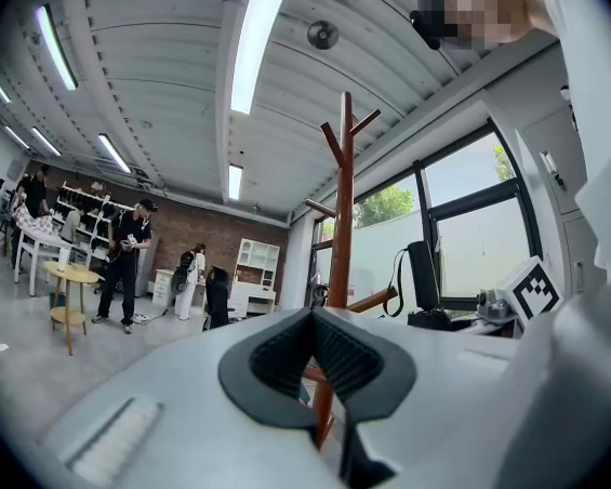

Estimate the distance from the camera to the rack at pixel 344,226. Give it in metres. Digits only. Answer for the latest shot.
0.3
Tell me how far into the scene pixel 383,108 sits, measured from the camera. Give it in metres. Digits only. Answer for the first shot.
1.3
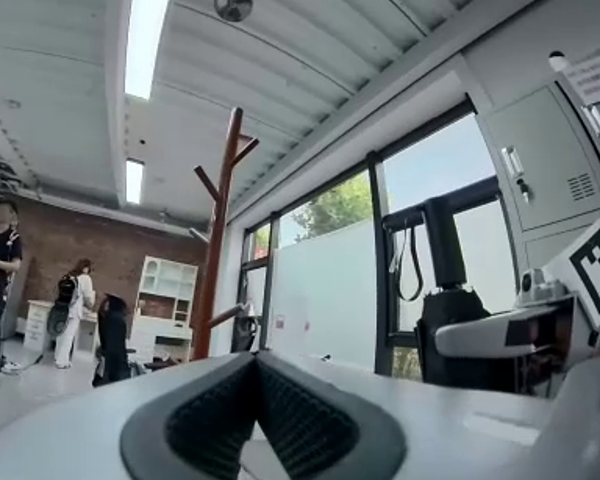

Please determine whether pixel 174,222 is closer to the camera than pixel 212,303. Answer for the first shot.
no
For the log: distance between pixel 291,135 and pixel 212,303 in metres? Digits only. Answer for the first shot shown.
2.3
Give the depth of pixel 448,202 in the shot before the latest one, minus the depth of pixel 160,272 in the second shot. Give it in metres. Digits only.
-2.8
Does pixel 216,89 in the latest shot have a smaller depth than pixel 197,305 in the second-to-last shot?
yes
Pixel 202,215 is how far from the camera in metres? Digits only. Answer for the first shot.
4.0
